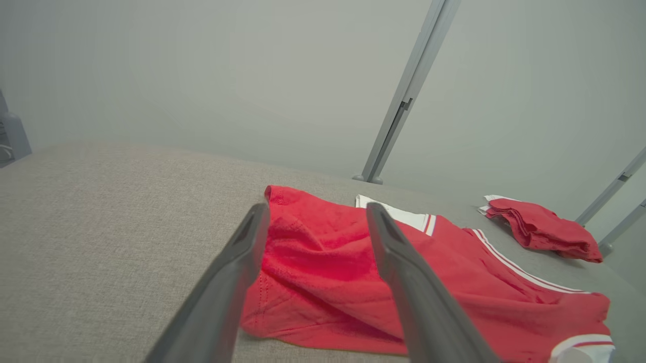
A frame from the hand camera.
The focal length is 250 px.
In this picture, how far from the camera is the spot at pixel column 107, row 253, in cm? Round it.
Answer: I'd estimate 22 centimeters.
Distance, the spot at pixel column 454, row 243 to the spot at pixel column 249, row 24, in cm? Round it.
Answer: The distance is about 62 centimeters.
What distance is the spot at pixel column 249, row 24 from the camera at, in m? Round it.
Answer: It's 0.56 meters away.
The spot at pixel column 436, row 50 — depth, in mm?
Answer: Estimated at 645 millimeters.
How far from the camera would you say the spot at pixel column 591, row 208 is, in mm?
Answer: Depth: 1052 millimeters.
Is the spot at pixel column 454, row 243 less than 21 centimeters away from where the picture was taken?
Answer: No
